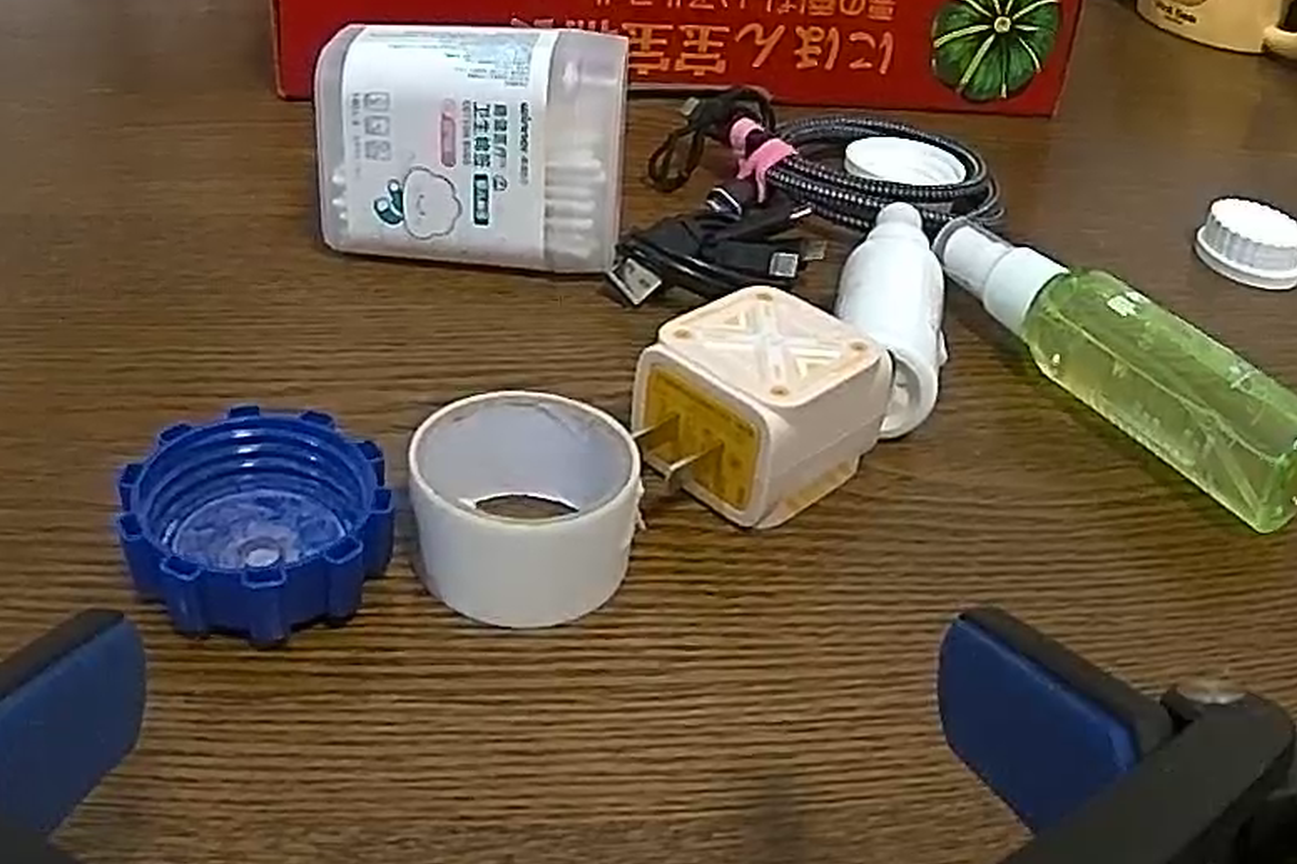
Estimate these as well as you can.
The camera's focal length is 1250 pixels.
Query: If the robot picked up the open red cardboard box @ (671,14), which way would it have to carry it in the image to reach the cream plug adapter, down or up?
Result: Down.
Query: On the image's horizontal axis, does the open red cardboard box @ (671,14) fall left or right of the small white bottle @ (896,315)?
Result: Left.
Query: Is the blue cap @ (253,523) found to the left or right of the open red cardboard box @ (671,14) in this wrist-cam image?
Result: Left.
Query: Pretend the robot grabs the cotton-swab box @ (467,146) and brings it to the blue cap @ (253,523). Does the gripper carry it left or right in the frame?
Result: Left.
Query: For the white cap @ (1252,243) to end up at the cream plug adapter, does it shift right or left?
Result: Left.
Query: To reach the open red cardboard box @ (671,14), which is stationary, would the small white bottle @ (896,315) move closer to the camera or farther from the camera?
Result: Farther.
